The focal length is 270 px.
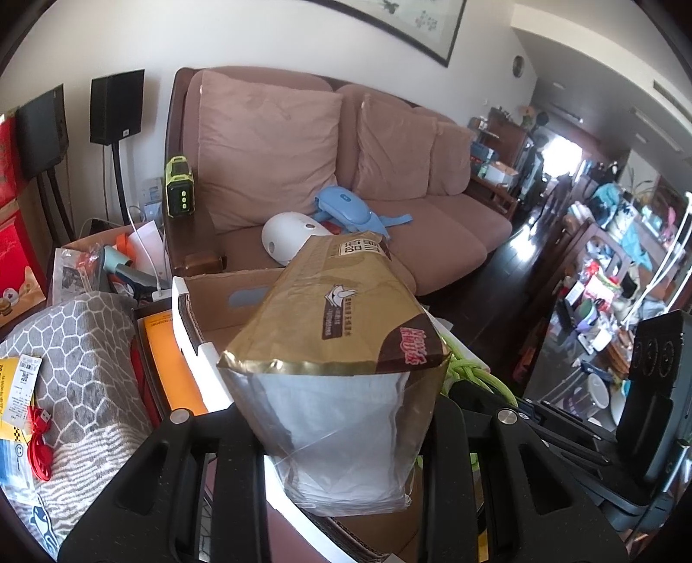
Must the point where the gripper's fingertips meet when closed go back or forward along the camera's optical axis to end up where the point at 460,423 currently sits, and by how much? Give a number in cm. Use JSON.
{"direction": "back", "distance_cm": 6.9}

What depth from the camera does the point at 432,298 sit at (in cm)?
142.5

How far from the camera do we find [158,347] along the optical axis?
186 millimetres

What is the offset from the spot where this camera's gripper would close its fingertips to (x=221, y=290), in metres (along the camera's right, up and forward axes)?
(-0.107, 0.024, 0.087)

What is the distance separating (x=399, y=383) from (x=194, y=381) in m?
0.19

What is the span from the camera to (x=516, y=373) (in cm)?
105.8

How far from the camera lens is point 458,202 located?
1530 millimetres

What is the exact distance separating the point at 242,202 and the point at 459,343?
682mm

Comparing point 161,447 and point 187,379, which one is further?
point 187,379

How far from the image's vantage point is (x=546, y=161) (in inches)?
116.44

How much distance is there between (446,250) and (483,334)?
2.106 ft

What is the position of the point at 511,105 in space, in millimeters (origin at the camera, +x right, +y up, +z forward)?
(2060, 2125, 2280)

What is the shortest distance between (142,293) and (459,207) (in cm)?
156.3

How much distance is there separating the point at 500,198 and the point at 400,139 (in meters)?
1.07

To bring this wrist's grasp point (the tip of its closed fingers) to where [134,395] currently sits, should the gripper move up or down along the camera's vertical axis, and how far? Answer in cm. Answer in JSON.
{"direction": "down", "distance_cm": 11.6}

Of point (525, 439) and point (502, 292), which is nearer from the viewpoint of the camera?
point (525, 439)

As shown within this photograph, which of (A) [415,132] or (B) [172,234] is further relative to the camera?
(A) [415,132]

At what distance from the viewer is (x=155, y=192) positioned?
70.3 centimetres

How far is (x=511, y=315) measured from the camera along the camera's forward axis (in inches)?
60.17

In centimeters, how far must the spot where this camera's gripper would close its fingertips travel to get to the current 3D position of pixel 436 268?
86.3

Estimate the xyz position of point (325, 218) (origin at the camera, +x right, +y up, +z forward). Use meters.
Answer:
(-0.063, 0.199, 0.884)

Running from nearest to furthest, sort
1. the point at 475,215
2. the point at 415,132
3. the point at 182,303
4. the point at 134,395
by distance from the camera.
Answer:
1. the point at 182,303
2. the point at 134,395
3. the point at 415,132
4. the point at 475,215

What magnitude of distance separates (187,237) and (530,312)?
1849mm

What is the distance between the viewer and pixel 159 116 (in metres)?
0.67

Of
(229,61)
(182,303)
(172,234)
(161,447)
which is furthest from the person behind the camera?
(229,61)

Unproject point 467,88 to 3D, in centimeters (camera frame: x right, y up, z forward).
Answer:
(103.3, 157.9, 164.2)

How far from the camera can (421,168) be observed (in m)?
1.29
